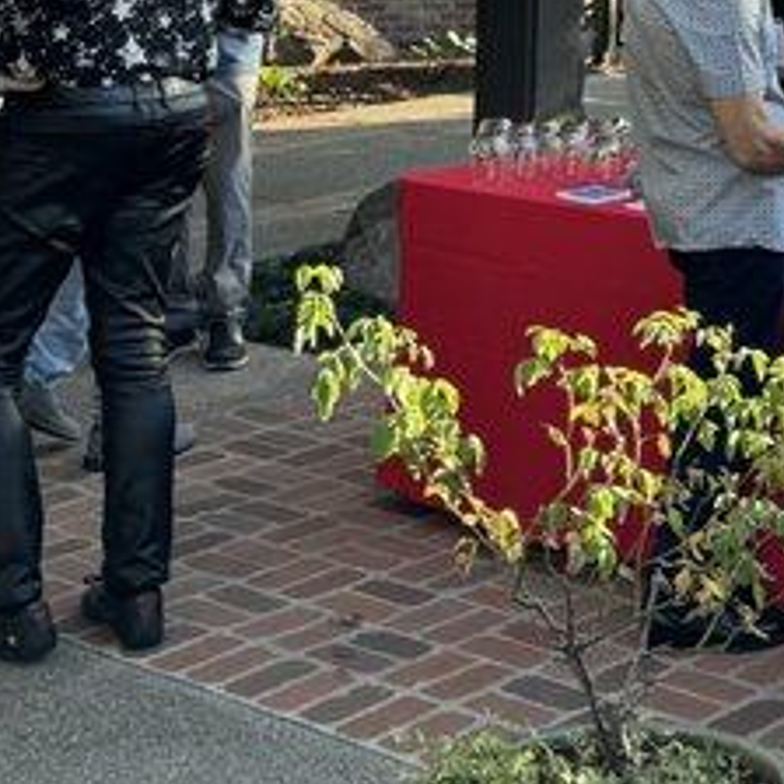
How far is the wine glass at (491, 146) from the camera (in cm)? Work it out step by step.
Edges: (491, 118), (491, 176)
Actual size ≈ 14.1 cm
Apparent size = 176 - 118 = 58 px
Focal length ≈ 2230 px
Distance from the camera = focal length · actual size / apparent size = 2230 · 14.1 / 58 = 542.1 cm
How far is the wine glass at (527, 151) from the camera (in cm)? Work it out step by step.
Edges: (527, 122), (527, 175)
Actual size ≈ 12.9 cm
Apparent size = 175 - 122 = 53 px
Distance from the camera = focal length · actual size / apparent size = 2230 · 12.9 / 53 = 542.8 cm
